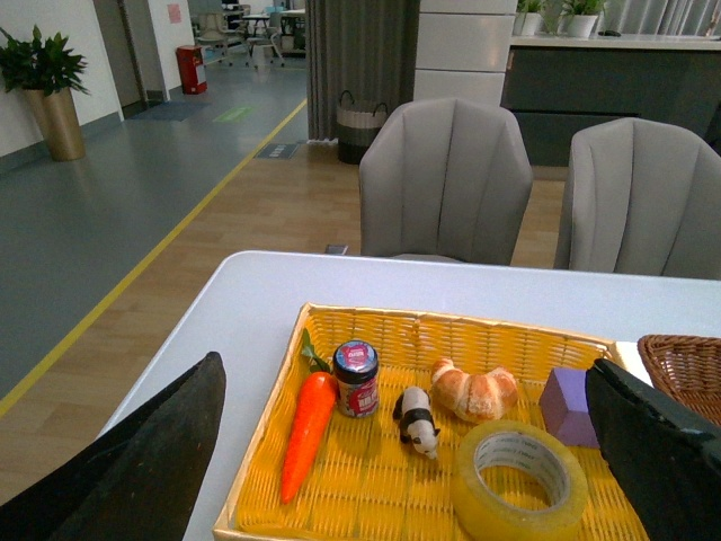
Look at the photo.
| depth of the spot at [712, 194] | 100 cm |
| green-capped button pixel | green-capped button not visible |
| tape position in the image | [521, 478] |
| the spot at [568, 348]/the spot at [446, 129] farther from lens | the spot at [446, 129] |
